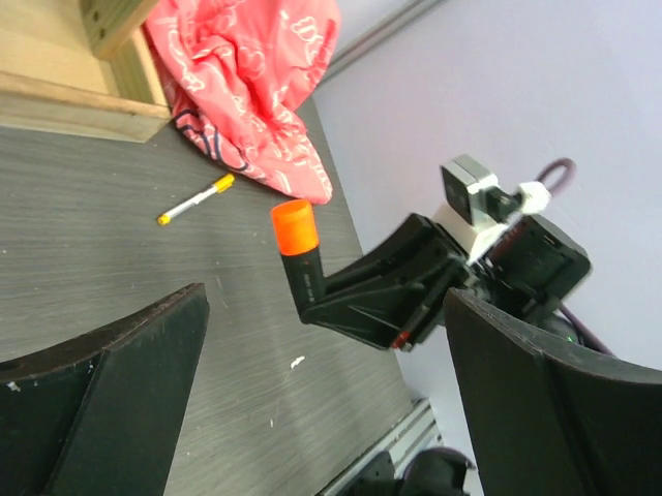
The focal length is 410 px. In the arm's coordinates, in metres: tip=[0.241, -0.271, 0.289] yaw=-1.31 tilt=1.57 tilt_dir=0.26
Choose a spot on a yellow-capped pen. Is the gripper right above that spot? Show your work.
Yellow-capped pen: at (223, 183)
Spot straight below the gripper: (15, 423)
Offset right in the image ≈ 0.095 m
Offset up in the image ≈ 0.314 m
Image right, in the arm's axes = (cos(yaw), sin(yaw)) = (cos(-1.31), sin(-1.31)) = (0.258, -0.966)
Image up, in the arm's axes = (-sin(yaw), cos(yaw)) = (0.966, 0.258)
Move = offset right × image right + offset up × image up = 0.095 × (0.258, -0.966) + 0.314 × (0.966, 0.258) = (0.328, -0.011) m
New position = tip + move = (0.241, -0.271) + (0.328, -0.011) = (0.569, -0.282) m
Distance to move = √(0.328² + (-0.011)²) = 0.328 m
Lined up (within 0.02 m)? 0.328 ≥ 0.02, so no
